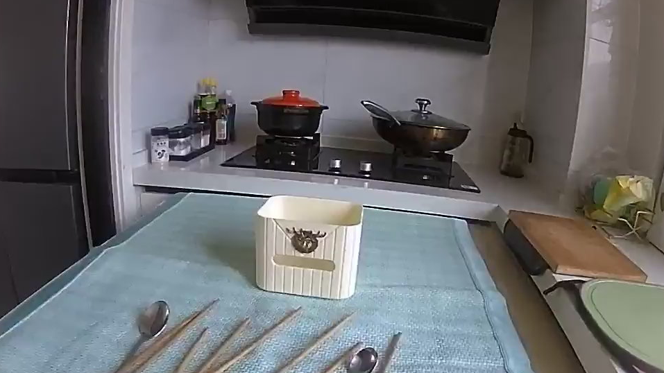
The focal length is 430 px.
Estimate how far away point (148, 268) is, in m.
0.730
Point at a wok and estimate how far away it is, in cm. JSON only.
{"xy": [420, 132], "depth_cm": 118.5}
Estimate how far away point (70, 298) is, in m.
0.616
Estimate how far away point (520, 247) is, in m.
0.815
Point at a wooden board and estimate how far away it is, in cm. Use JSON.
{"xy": [570, 245], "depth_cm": 73.8}
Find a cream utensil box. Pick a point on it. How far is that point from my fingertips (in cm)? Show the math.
Where the fingertips would meet: at (315, 368), depth ≈ 12.9 cm
Cream utensil box: at (309, 242), depth ≈ 64.3 cm
Forward = object depth - fingertip depth = 64.3 - 12.9 = 51.4 cm
Right of the fingertips ≈ -0.6 cm
Down from the fingertips ≈ -4.9 cm
Straight-line distance = √(forward² + right² + down²) = √(51.4² + (-0.6)² + (-4.9)²) = 51.6 cm
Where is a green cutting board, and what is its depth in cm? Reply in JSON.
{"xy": [656, 320], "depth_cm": 48.7}
